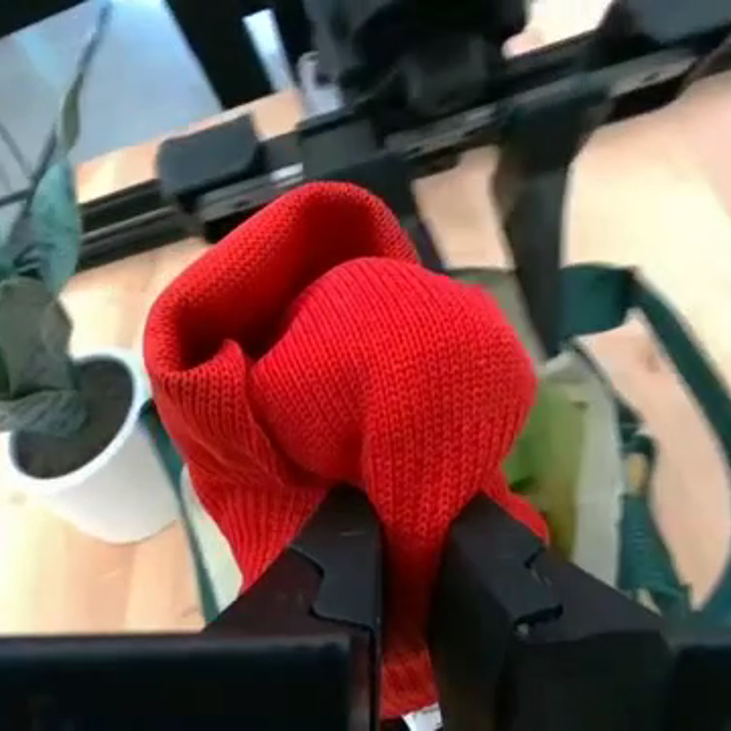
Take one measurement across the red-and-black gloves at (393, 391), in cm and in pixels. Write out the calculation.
True size ≈ 5.9 cm
Opposite edges: (236, 564), (484, 292)
Size in pixels = √((484 − 236)² + (564 − 292)²) = 368 px
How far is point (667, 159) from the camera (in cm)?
41.8
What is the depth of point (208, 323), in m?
0.11
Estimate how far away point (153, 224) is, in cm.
54.8
